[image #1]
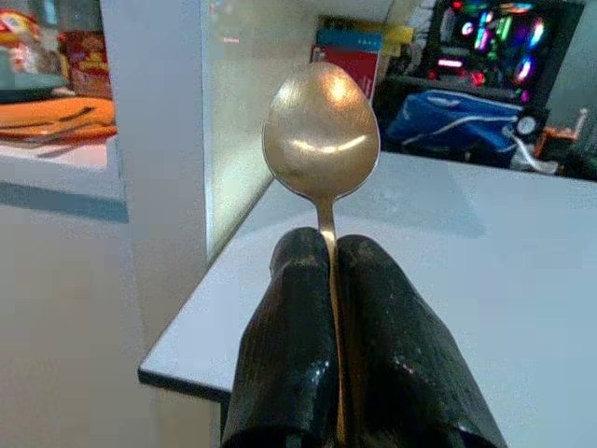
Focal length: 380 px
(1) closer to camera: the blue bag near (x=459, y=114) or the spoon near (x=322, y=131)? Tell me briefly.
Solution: The spoon is nearer the lens.
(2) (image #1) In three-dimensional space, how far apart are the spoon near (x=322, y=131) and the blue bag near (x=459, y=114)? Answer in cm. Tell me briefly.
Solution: My estimate is 83.3 centimeters.
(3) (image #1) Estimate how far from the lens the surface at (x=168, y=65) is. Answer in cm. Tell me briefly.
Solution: Around 30.8 centimeters.
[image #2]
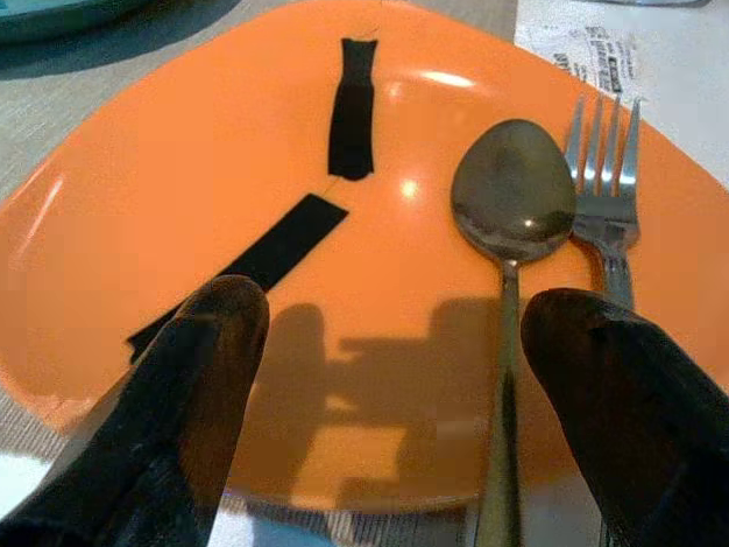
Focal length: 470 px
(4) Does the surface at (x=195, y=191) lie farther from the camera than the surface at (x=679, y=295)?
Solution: Yes
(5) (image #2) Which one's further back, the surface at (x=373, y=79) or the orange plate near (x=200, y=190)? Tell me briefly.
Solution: The surface at (x=373, y=79) lies farther out.
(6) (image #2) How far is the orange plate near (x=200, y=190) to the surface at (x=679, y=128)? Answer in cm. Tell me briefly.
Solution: 19.3 centimeters or so.
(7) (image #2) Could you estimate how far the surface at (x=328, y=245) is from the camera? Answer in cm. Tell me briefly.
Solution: I'd estimate 14.8 centimeters.
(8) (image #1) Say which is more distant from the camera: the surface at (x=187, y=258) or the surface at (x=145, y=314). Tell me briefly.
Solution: The surface at (x=145, y=314) is further away.
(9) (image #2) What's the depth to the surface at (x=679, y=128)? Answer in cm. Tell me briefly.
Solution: It's 19.6 centimeters away.
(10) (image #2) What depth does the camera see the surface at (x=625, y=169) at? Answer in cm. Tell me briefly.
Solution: 15.2 centimeters or so.
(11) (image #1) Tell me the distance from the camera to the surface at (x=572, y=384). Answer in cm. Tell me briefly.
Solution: Roughly 28.1 centimeters.
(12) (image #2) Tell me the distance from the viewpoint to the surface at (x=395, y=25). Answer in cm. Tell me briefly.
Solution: It's about 21.0 centimeters away.
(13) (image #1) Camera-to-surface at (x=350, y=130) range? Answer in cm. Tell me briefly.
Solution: 12.7 centimeters.
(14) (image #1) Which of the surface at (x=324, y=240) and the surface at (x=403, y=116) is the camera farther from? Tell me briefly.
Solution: The surface at (x=403, y=116).
